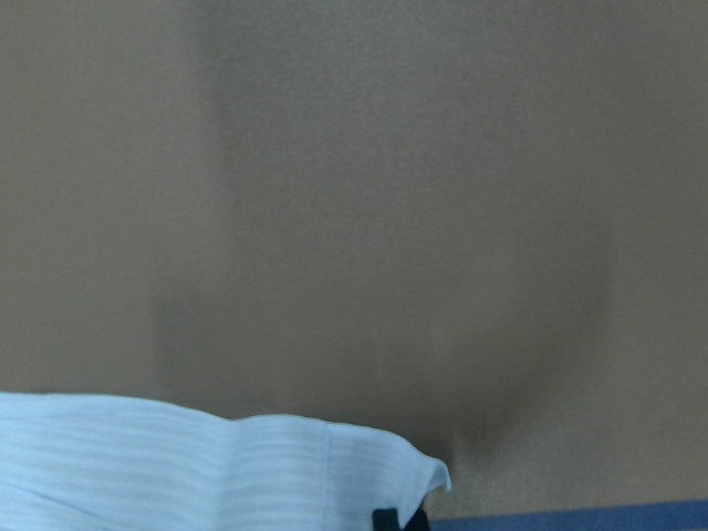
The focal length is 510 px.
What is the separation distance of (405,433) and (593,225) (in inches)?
3.29

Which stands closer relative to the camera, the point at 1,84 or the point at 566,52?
the point at 566,52

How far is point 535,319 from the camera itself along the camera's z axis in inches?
5.89

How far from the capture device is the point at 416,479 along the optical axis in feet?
0.476

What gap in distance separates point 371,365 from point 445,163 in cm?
6.5

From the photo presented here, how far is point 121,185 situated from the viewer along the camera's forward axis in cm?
15.8

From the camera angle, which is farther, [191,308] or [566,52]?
[191,308]

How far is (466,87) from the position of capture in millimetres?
141

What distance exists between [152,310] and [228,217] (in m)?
0.040

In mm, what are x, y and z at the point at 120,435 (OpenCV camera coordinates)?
(-76, 55, 165)

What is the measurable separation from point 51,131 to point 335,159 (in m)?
0.089

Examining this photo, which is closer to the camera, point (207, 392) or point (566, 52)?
point (566, 52)

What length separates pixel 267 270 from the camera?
0.157m

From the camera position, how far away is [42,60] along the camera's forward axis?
15.4 centimetres

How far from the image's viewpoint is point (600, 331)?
148 mm

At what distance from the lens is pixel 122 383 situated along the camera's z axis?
169 millimetres

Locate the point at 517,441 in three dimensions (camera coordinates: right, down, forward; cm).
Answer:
(5.0, 5.5, 15.7)

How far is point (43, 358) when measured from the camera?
6.73 inches

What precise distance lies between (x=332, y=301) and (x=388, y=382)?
0.100 feet

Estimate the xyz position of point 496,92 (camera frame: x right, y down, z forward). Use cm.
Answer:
(3.9, -4.7, 14.0)

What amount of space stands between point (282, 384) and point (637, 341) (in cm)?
10.7
